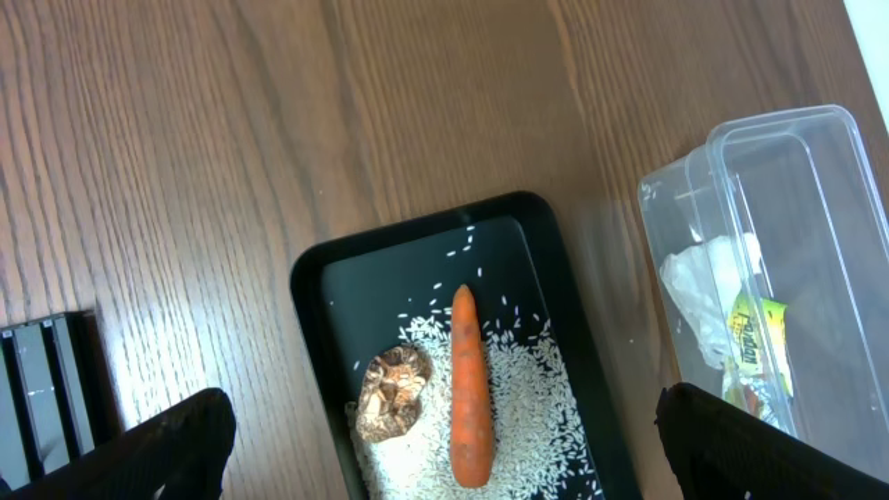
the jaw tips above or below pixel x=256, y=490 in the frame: above
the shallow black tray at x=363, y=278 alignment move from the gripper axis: left 6.0 cm; down 8.8 cm
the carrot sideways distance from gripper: right 1.6 cm
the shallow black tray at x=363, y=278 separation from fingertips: 23.6 cm
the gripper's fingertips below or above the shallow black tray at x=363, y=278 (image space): below
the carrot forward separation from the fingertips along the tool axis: 16.3 cm
